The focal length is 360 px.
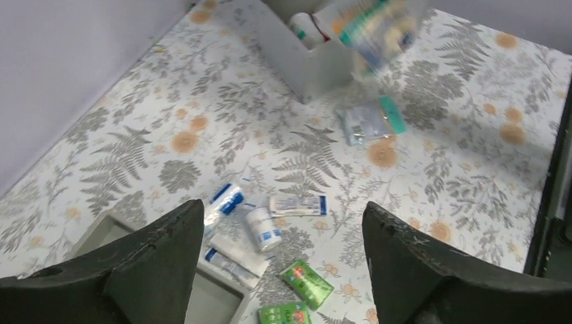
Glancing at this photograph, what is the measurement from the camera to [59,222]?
50.8 centimetres

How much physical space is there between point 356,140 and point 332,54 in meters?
0.139

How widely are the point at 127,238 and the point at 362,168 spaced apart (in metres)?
0.477

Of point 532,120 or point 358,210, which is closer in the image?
point 358,210

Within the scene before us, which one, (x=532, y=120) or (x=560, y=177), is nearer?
(x=560, y=177)

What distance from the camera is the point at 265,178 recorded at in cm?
54.0

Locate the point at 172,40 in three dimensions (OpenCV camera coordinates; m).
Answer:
(-0.217, -0.234, 0.680)

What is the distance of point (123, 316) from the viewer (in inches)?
2.99

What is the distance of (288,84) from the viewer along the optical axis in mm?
621

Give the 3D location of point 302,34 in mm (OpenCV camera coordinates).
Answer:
(29, -221, 615)

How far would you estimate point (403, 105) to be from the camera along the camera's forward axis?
60.5cm

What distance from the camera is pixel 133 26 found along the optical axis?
24.69 inches

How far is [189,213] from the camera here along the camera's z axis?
0.418 ft

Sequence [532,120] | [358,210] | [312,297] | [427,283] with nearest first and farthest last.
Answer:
[427,283] → [312,297] → [358,210] → [532,120]

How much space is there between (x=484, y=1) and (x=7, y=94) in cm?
83.2

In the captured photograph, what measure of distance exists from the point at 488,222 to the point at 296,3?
47.6 centimetres

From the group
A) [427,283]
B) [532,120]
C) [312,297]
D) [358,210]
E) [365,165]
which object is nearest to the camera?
[427,283]

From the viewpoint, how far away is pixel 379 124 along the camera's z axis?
1.898 ft

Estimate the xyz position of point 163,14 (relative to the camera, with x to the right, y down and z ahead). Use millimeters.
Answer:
(-236, -283, 679)

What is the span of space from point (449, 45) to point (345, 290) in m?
0.499

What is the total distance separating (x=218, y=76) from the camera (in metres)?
0.636

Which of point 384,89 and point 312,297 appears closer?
point 312,297

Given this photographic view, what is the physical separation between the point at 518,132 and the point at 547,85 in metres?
0.129
